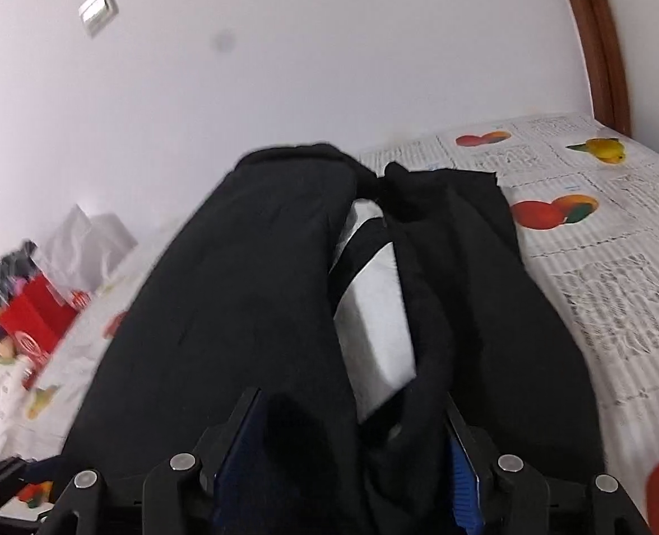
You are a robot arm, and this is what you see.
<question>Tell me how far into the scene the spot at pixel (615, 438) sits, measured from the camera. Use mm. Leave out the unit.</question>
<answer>96</answer>
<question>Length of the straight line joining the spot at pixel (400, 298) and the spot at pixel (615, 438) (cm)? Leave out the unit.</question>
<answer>11.7</answer>
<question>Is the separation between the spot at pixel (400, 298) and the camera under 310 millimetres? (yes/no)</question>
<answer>yes</answer>
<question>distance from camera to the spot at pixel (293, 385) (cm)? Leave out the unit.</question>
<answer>12.1</answer>
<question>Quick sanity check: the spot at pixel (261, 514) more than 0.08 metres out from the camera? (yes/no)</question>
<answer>yes</answer>
